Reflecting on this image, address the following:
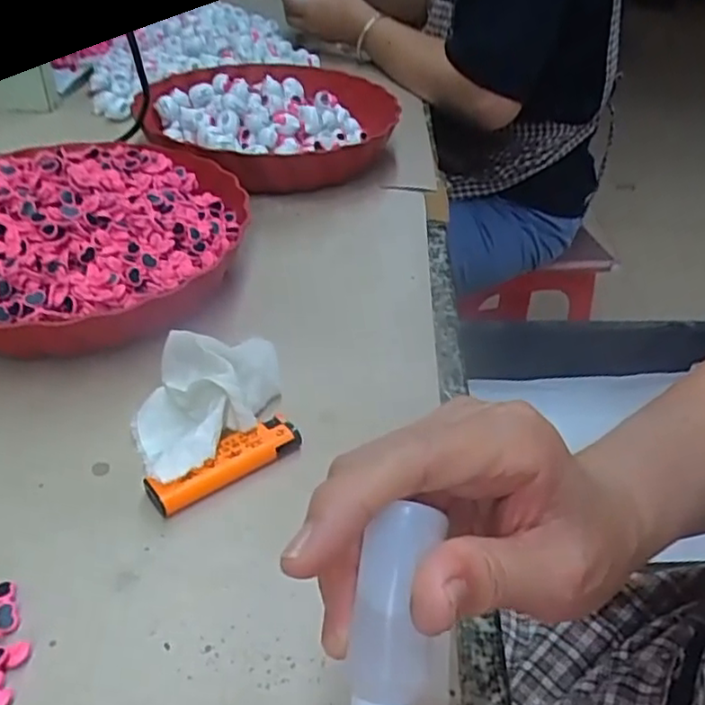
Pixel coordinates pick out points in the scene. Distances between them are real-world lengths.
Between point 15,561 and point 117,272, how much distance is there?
17.9 centimetres

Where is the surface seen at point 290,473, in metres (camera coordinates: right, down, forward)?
(-0.032, 0.063, 0.339)

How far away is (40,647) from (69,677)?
2.0 centimetres

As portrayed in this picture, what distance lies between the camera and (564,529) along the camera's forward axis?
0.657 ft

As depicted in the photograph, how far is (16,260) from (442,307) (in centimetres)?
27.8

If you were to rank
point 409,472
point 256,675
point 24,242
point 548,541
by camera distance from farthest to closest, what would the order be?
point 24,242, point 256,675, point 548,541, point 409,472

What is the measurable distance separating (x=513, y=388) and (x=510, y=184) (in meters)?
0.369

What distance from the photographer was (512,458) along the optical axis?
187 mm

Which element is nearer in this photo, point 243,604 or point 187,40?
point 243,604

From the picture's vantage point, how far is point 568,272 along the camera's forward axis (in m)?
1.159

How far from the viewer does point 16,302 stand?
377 mm

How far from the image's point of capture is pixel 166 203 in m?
0.467

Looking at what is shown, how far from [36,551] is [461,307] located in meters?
0.905

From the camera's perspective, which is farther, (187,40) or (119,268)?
(187,40)

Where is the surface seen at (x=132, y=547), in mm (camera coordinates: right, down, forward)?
(-103, 91, 305)

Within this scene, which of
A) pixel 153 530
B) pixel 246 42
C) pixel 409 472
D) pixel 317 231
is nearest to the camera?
pixel 409 472

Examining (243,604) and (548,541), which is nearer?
(548,541)

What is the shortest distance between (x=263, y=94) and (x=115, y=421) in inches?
16.77

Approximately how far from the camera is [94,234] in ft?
1.339

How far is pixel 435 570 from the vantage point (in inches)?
6.61

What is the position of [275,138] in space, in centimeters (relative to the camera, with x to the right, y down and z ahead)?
(-7.3, -20.4, 62.0)

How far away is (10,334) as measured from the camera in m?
0.365

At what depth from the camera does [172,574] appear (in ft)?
0.969
